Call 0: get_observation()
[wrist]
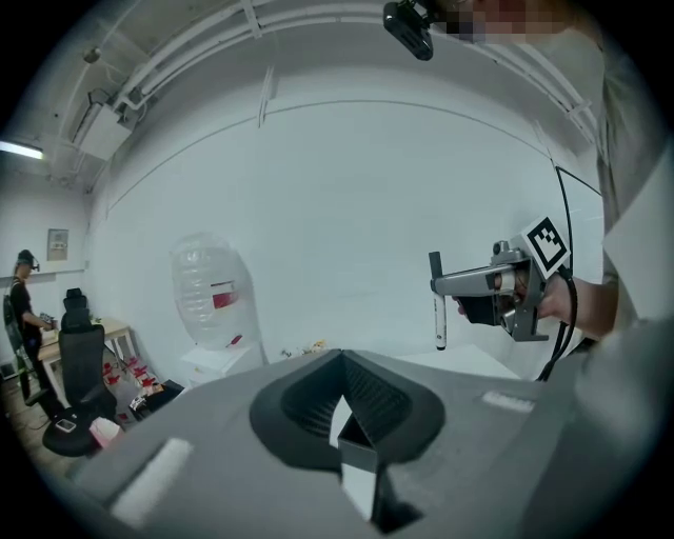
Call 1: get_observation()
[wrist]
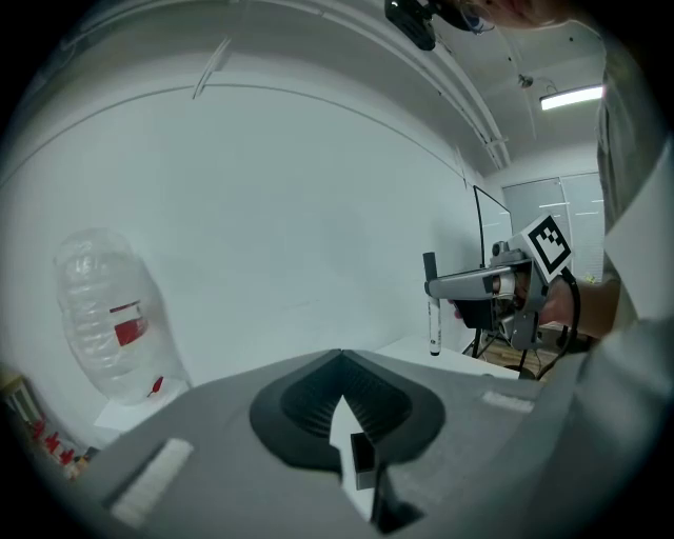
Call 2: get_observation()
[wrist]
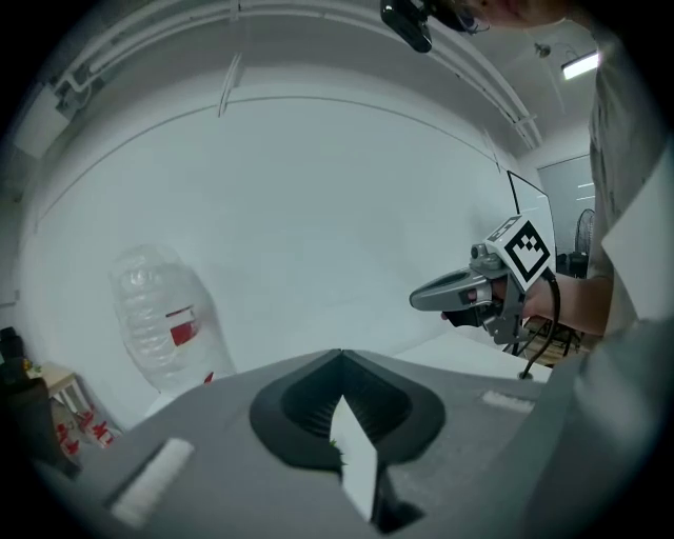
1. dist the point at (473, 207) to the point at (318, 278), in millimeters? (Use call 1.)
about 2115 millimetres
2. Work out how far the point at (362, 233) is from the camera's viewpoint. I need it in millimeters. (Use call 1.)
about 745 millimetres
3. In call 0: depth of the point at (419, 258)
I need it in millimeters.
about 679 millimetres
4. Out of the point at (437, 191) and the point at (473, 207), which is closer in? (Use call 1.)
the point at (437, 191)
